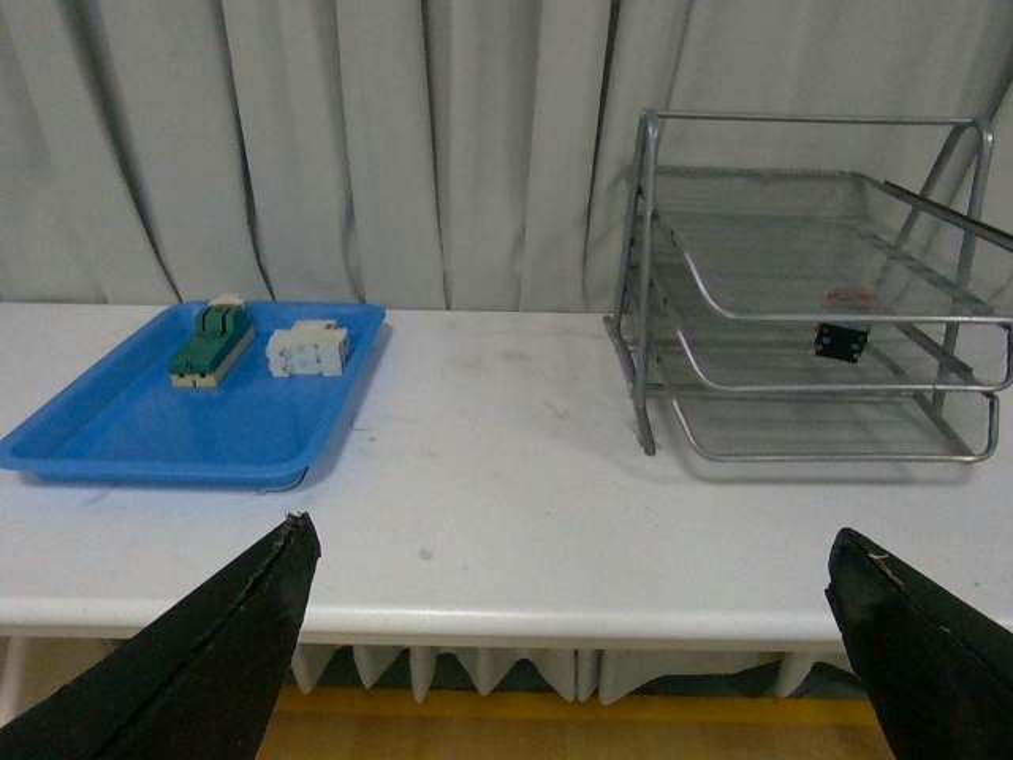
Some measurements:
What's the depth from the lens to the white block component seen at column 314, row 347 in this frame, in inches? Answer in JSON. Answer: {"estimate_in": 25.6}
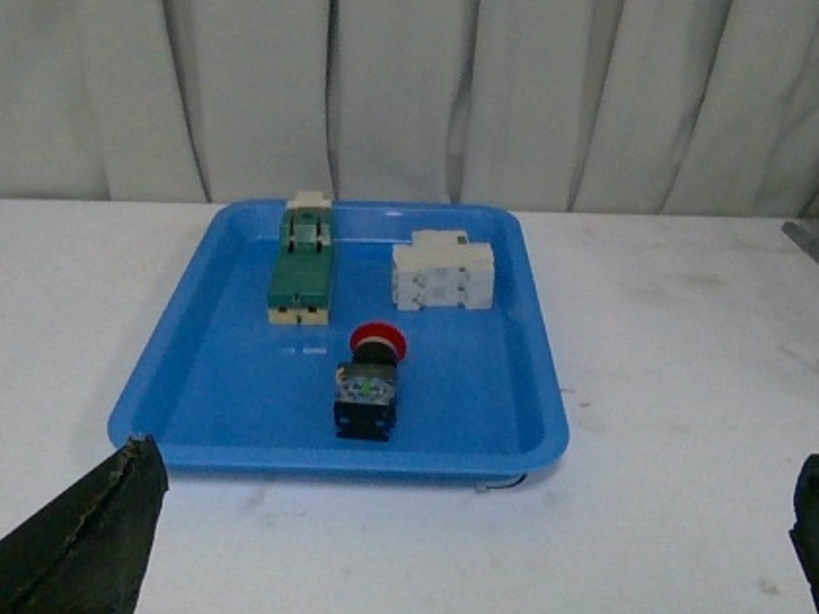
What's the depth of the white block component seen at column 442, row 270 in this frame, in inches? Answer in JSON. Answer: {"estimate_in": 23.1}
